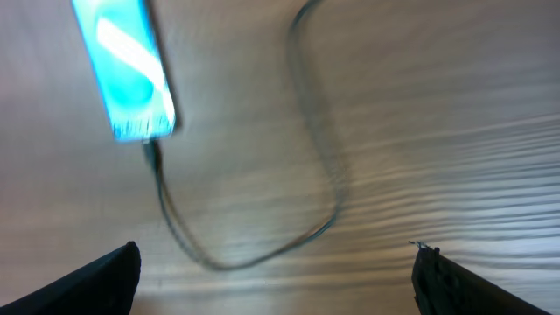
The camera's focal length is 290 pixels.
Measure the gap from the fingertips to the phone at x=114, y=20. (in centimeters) 26.5 cm from the fingertips.
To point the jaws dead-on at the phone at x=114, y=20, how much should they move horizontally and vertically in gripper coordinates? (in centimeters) It's 14.7 cm to the left and 7.7 cm up.
